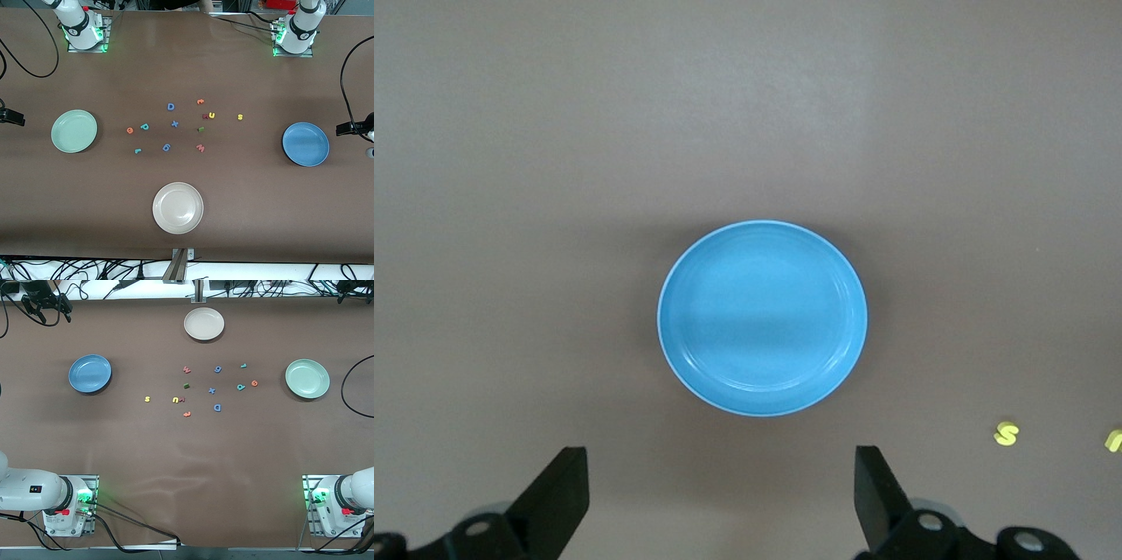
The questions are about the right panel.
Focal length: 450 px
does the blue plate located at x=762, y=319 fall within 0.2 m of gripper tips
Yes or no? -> no
